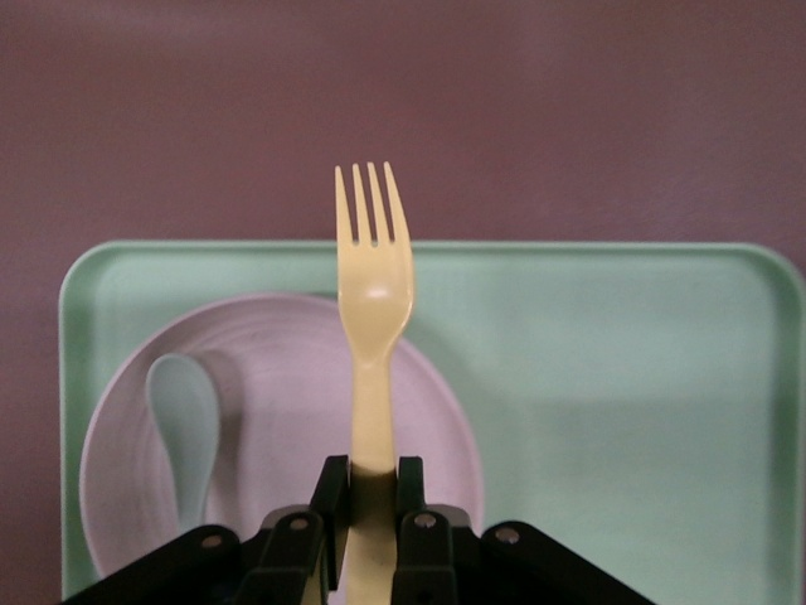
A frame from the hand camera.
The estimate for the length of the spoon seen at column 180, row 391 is 2.9 inches.
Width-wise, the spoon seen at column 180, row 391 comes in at 1.1 inches.
